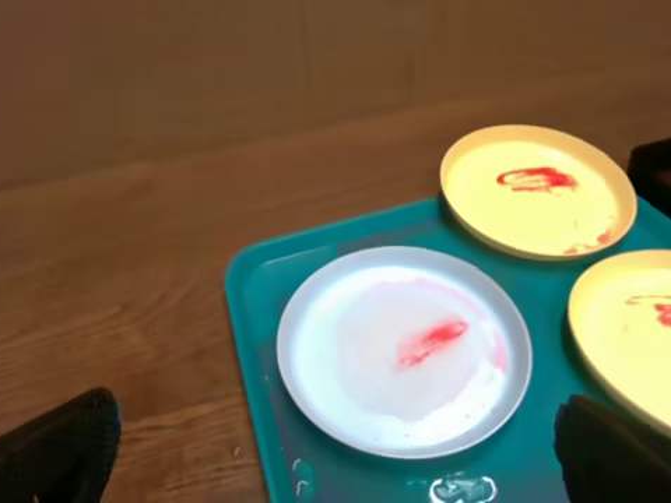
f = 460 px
The gap from the gripper tips to the white plate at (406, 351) is around 10.2 inches.
